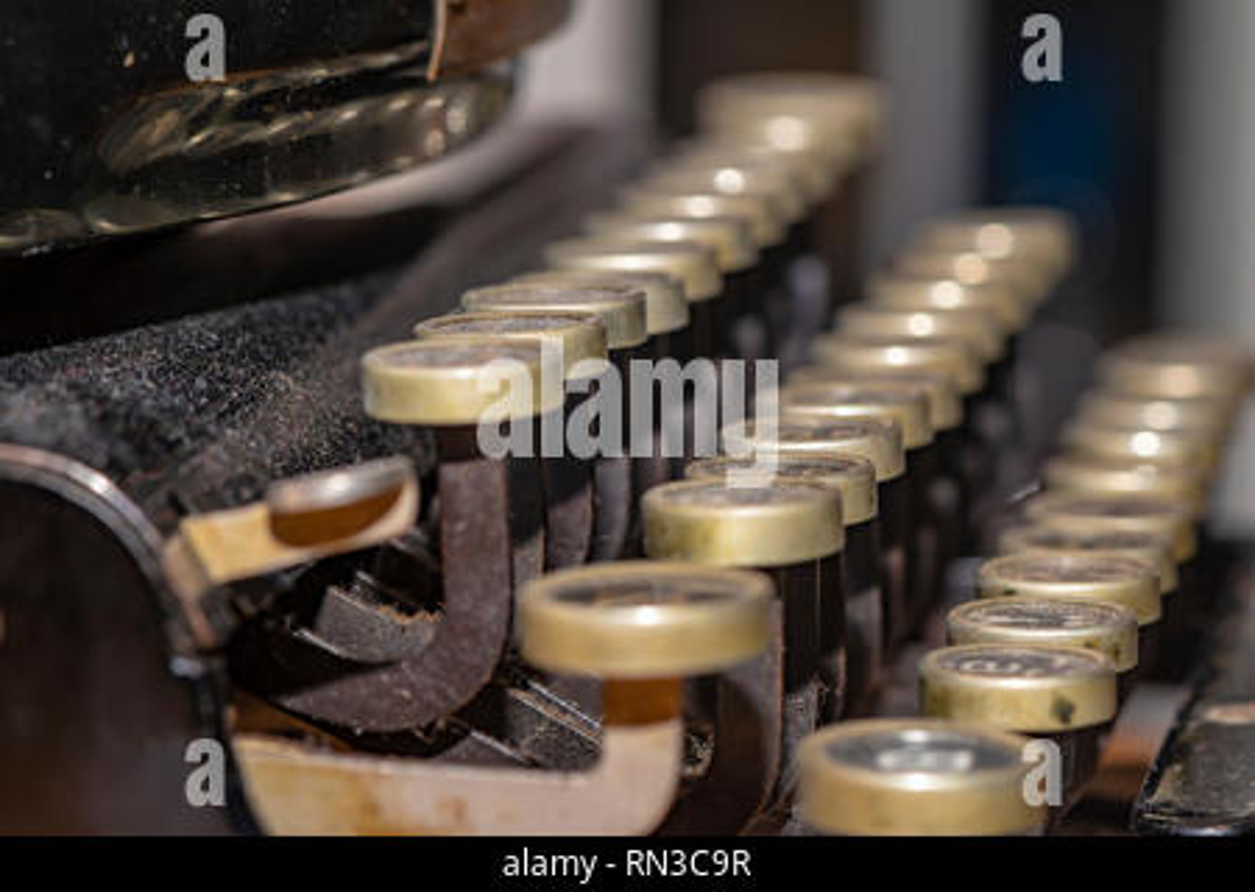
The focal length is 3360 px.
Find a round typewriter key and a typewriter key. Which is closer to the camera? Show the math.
Round typewriter key: at (771, 550), depth: about 22.0 cm
Typewriter key: at (575, 639), depth: about 19.8 cm
Comparison: 19.8 < 22.0
Answer: typewriter key
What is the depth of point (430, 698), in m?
0.220
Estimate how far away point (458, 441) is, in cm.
21.7
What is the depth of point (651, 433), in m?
0.275
